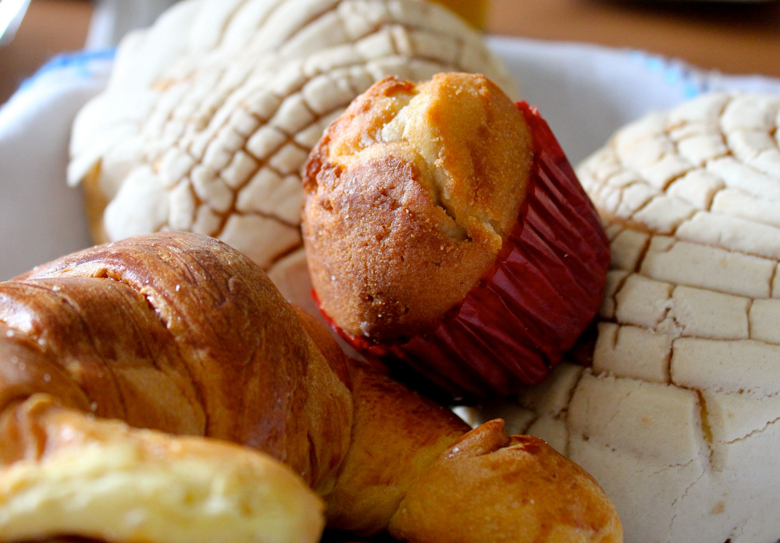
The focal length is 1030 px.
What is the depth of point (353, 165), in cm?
21.5
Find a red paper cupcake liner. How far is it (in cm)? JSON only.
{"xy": [519, 291], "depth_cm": 21.9}
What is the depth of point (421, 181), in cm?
20.7
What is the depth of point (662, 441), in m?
0.22
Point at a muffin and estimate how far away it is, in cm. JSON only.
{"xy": [451, 235], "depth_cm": 21.0}
